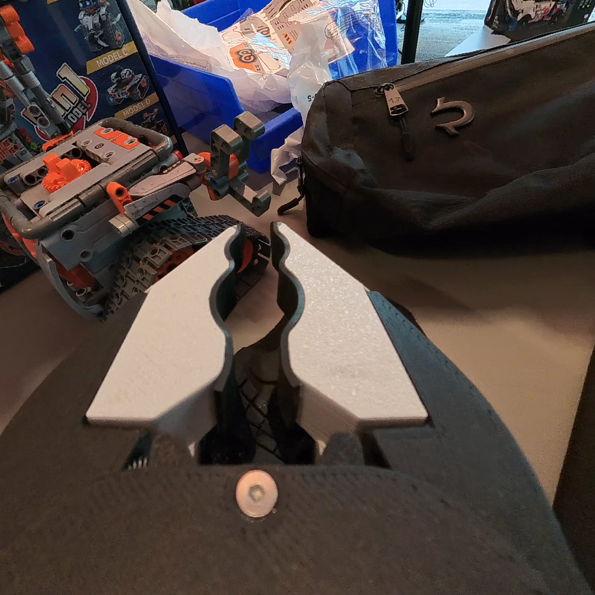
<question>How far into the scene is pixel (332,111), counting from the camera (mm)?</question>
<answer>267</answer>
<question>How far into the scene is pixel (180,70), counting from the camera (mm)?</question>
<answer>293</answer>
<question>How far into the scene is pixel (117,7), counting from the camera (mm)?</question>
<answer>225</answer>
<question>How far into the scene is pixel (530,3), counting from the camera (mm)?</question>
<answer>1190</answer>
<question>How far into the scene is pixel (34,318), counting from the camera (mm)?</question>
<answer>263</answer>
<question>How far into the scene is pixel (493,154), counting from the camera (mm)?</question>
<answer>234</answer>
